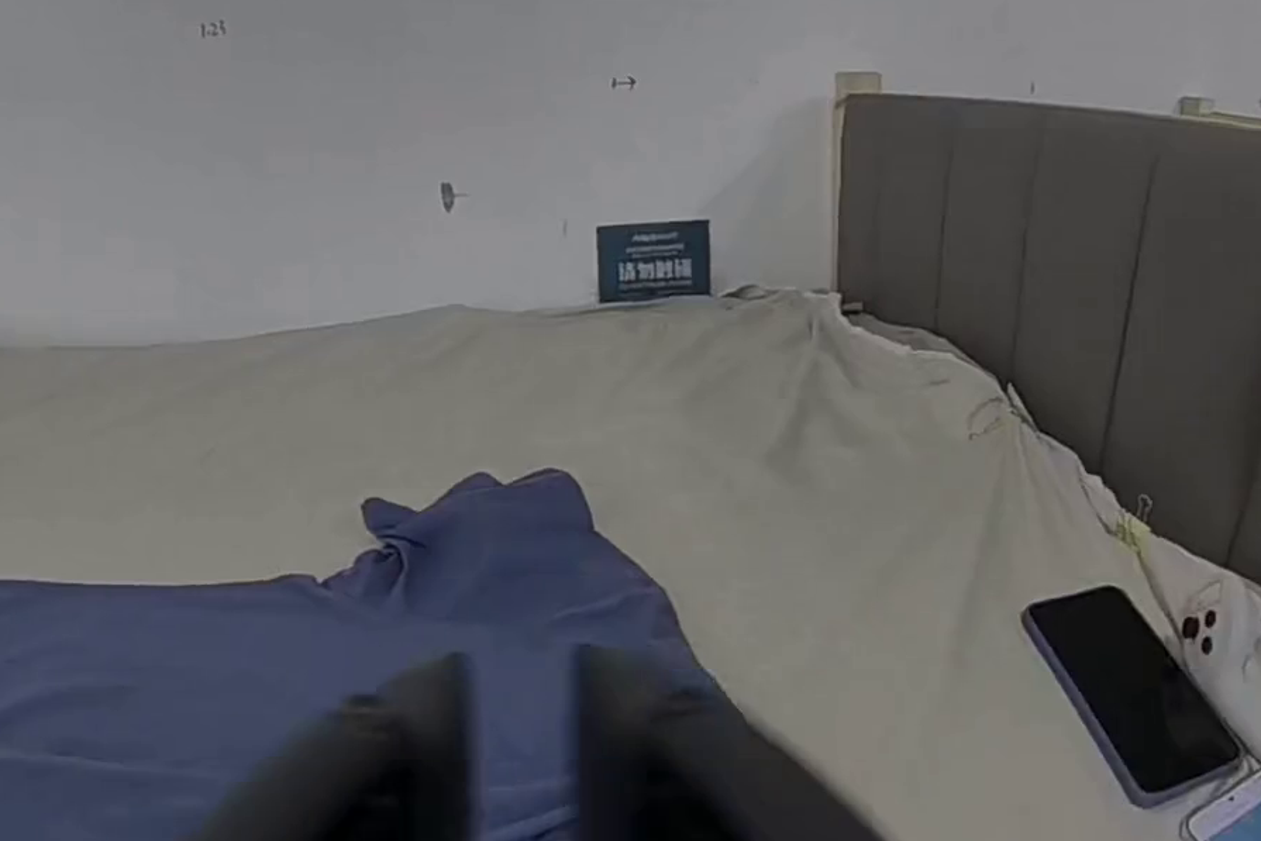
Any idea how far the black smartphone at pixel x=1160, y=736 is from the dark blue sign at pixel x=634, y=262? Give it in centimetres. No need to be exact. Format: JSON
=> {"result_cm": 99}
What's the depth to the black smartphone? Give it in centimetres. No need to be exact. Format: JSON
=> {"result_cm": 30}
